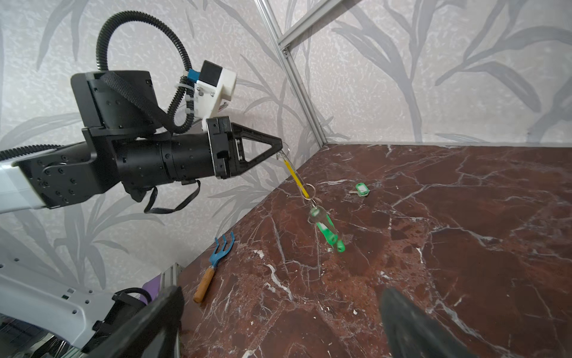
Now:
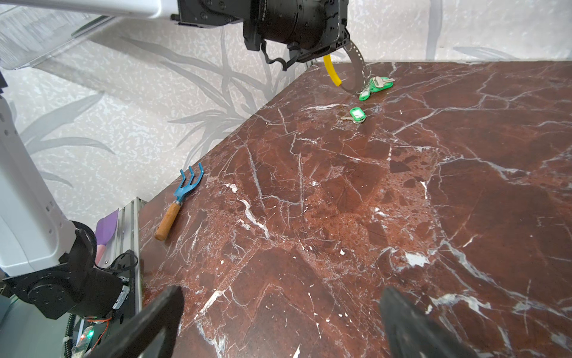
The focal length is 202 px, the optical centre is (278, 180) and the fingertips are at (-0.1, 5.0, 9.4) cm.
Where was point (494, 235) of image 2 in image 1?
[478, 295]
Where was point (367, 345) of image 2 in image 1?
out of view
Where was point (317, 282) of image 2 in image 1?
[335, 340]
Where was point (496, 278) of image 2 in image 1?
[483, 334]
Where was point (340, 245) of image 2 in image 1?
[353, 306]
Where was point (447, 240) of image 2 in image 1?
[440, 300]
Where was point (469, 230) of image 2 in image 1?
[458, 291]
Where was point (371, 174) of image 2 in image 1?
[376, 241]
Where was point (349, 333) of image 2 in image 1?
out of view
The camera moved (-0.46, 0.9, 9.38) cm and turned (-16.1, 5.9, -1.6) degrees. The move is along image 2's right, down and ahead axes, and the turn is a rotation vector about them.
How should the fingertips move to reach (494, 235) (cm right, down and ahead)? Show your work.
Match in image 1: (478, 295)
Lens distortion: small
With the camera's turn undone = (478, 295) rotated by (16.1, -5.9, 1.6) degrees = (421, 227)
Parallax in x = 421 - 494 = -73 px
Pixels from centre = 421 - 278 = 143 px
Depth = (focal length × move right - pixels from centre × move ahead) / parallax = (202 × (-0.46) - 143 × 9.38) / (-73) = (-92.92 - 1341.34) / (-73) = -1434.26 / (-73) = 19.6 cm
Right of the camera ≈ 21.1 cm
Down from the camera ≈ 5.0 cm
Offset = (right, down, depth) - fingertips = (21.1, 5.0, 19.6) - (-0.1, 5.0, 9.4) = (21.2, 0.0, 10.2) cm
Is that point where the fingertips would close? no
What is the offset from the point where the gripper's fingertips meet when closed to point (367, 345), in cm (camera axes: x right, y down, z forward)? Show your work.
Match in image 1: out of view, so can't triangulate
Depth by eye ≈ 19.3 cm
Right of the camera ≈ 8.5 cm
Down from the camera ≈ 14.8 cm
Offset = (right, down, depth) - fingertips = (8.5, 14.8, 19.3) - (-0.1, 5.0, 9.4) = (8.6, 9.8, 9.9) cm
Is that point where the fingertips would close? no
